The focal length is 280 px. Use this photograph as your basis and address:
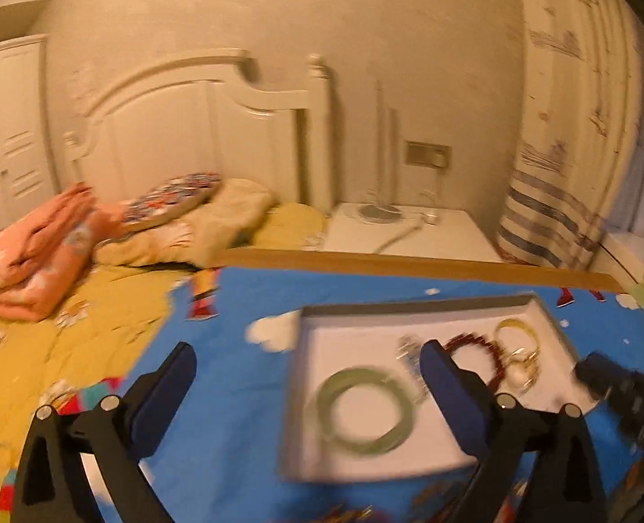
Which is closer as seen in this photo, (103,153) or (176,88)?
(176,88)

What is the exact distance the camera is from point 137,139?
0.981 meters

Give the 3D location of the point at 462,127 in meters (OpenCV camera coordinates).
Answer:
(0.516, -0.486, 0.824)

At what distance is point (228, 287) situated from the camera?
0.346 meters

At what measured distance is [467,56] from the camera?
26.58 inches

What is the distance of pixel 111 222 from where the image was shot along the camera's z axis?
87.8cm

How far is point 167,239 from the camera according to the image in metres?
0.706

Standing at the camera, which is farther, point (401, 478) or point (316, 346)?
point (316, 346)

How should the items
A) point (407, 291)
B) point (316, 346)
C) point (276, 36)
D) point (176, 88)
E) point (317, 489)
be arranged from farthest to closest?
point (176, 88) > point (276, 36) > point (407, 291) > point (316, 346) > point (317, 489)

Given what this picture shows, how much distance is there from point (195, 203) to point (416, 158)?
78.0cm

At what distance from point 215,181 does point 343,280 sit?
72.5cm

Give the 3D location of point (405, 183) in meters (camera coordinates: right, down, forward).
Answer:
(0.315, -0.292, 0.976)

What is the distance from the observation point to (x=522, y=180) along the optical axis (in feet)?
2.056

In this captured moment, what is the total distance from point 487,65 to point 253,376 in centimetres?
114.4

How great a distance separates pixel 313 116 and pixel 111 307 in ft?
2.790

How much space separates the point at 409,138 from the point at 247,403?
963mm

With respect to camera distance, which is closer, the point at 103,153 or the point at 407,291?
the point at 407,291

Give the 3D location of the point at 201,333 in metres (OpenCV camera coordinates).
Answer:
(-0.131, 0.078, 0.274)

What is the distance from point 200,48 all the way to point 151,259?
86.8cm

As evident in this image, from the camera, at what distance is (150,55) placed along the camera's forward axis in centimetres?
80.0

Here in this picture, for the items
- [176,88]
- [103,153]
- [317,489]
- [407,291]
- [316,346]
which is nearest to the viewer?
[317,489]

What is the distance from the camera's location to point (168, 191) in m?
0.786

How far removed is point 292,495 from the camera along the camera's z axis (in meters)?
0.141
